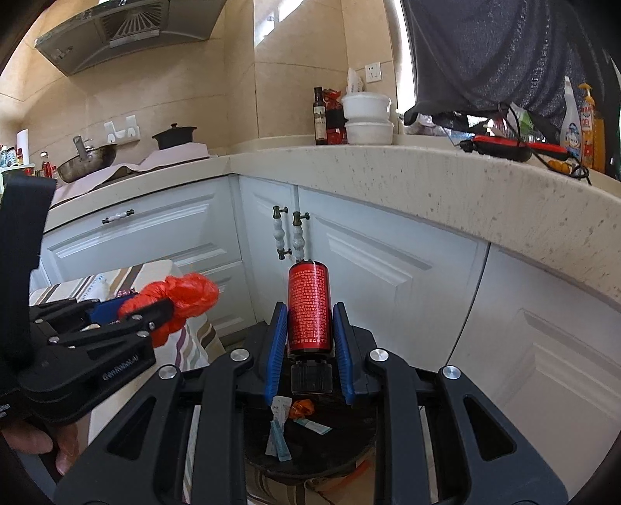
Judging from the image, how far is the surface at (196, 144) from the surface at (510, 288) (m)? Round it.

About 1.01 meters

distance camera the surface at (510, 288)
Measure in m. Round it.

About 0.16 meters

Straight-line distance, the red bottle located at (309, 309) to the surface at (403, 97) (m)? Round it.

About 0.97 meters

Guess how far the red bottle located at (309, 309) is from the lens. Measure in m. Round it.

About 0.12 meters

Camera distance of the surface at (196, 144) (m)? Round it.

About 0.80 meters

